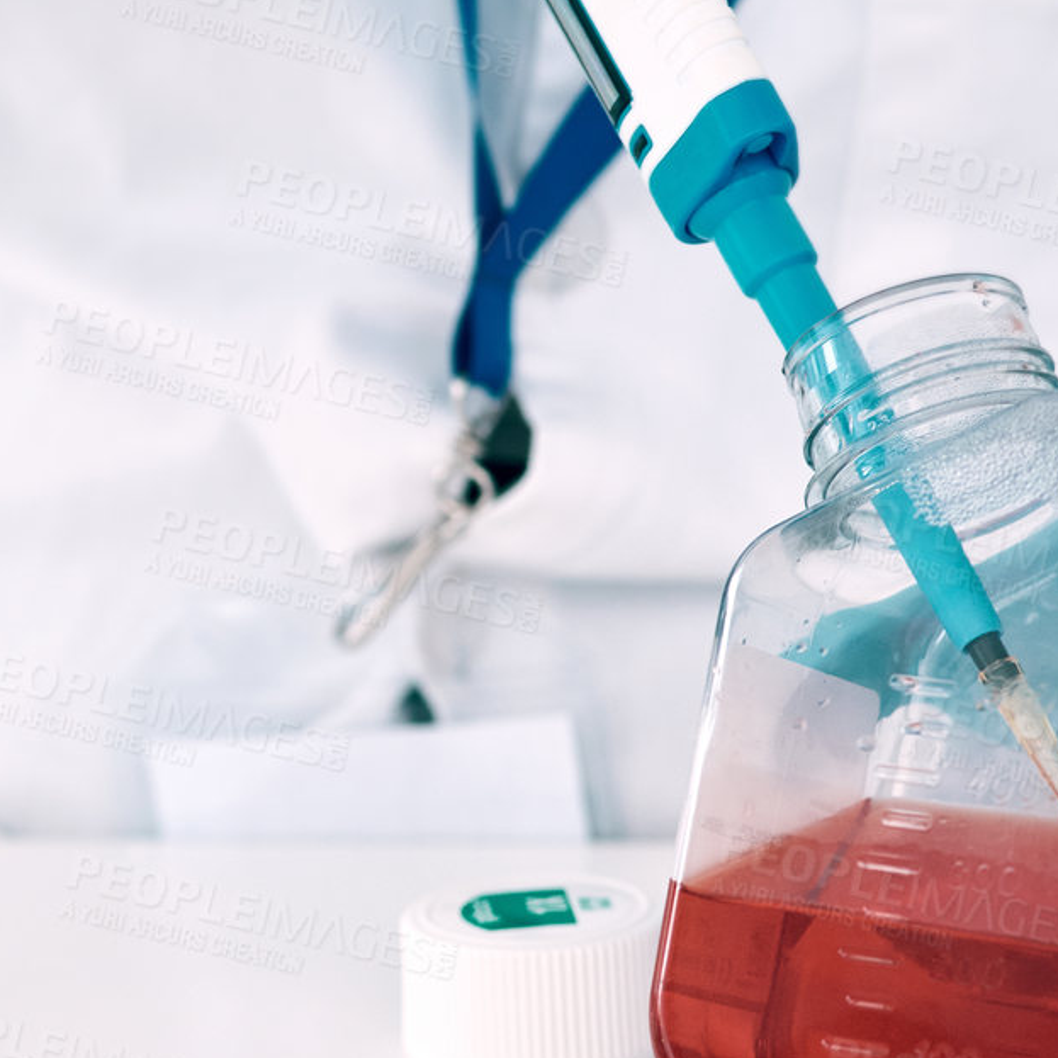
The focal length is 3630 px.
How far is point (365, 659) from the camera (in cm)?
89.8
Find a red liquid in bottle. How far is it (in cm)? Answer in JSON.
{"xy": [984, 1019], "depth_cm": 57.7}
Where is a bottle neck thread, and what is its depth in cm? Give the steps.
Pixel: (909, 372)
Opposite edges: (800, 430), (1026, 313)
Size in the image = √((1026 − 800)² + (430 − 313)²) = 254 px
True size ≈ 4.3 cm
Depth = focal length × true size / size in the image = 3630 × 4.3 / 254 = 61.5 cm
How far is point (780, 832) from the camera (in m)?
0.601
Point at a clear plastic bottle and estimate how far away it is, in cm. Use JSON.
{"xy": [977, 882], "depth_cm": 58.1}
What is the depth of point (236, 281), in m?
0.901
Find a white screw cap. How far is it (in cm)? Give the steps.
Pixel: (530, 982)
Opposite edges: (405, 992), (649, 967)
Size in the image = √((649 − 405)² + (992 − 967)²) = 245 px
True size ≈ 4.7 cm
Depth = focal length × true size / size in the image = 3630 × 4.7 / 245 = 69.6 cm
